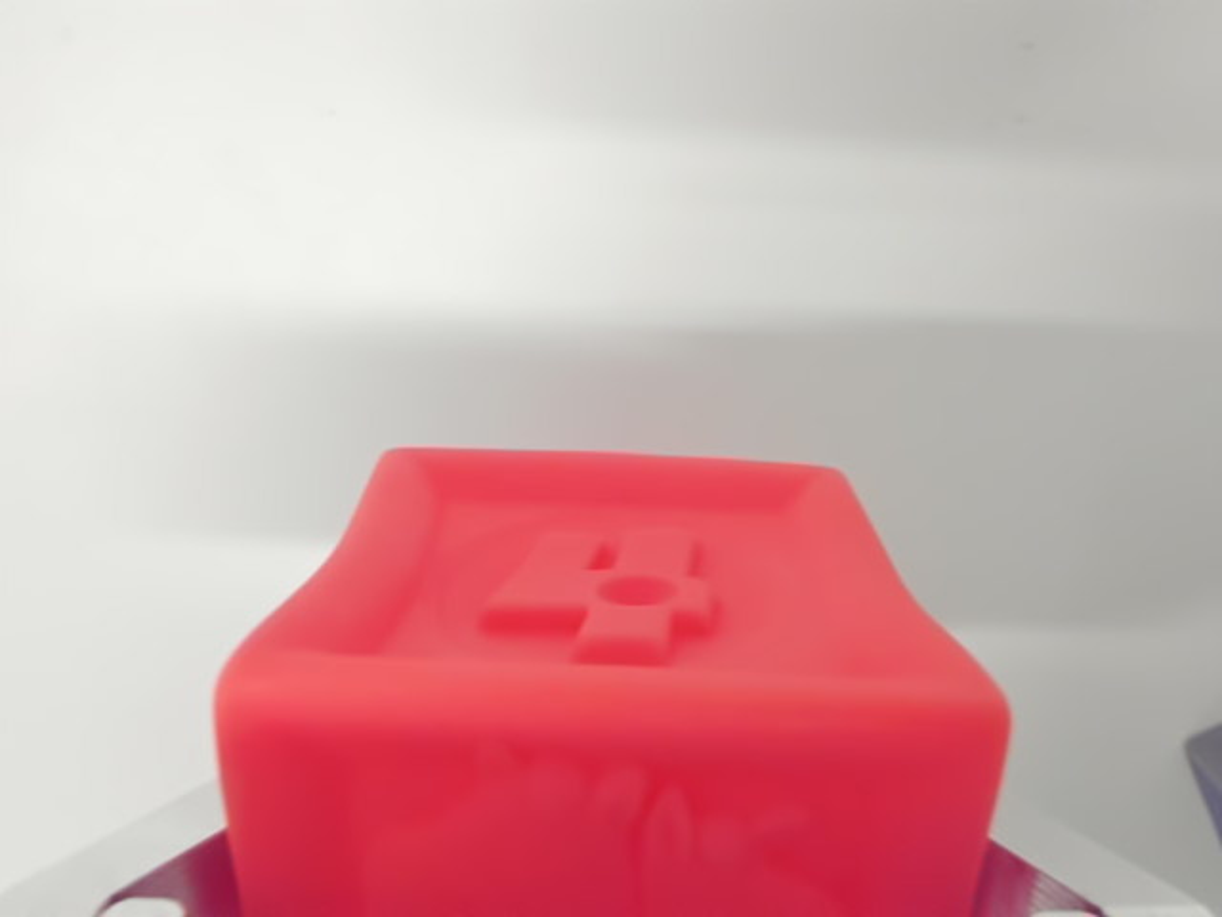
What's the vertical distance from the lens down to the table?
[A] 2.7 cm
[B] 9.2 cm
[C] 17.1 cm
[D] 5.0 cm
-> [C] 17.1 cm
